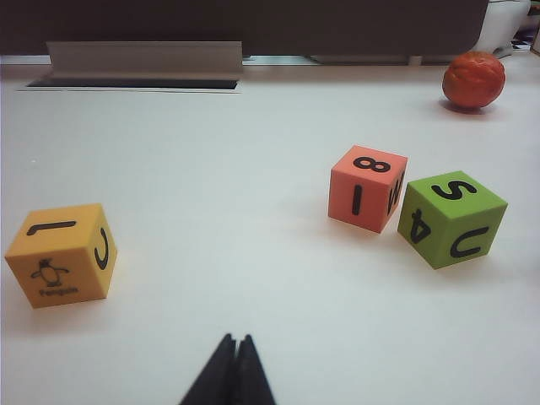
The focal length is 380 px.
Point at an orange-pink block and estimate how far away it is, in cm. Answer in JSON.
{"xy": [367, 188], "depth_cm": 31.4}
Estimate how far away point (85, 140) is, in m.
0.492
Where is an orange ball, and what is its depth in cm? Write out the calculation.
Position in the image: (472, 80)
Endpoints: (473, 51), (473, 110)
Apparent size = 110 - 51 = 59 px
Physical size ≈ 7.7 cm
Distance from the camera = focal length * physical size / apparent size = 380 * 7.7 / 59 = 49.6 cm
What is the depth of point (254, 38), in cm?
70.7
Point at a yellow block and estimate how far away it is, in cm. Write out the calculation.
Position in the image: (62, 254)
Endpoints: (55, 208), (67, 304)
Apparent size = sqrt((67 - 55)^2 + (304 - 208)^2) = 97 px
Physical size ≈ 7.0 cm
Distance from the camera = focal length * physical size / apparent size = 380 * 7.0 / 97 = 27.4 cm
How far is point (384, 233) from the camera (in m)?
0.330
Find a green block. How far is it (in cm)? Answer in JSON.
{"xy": [451, 218], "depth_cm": 26.6}
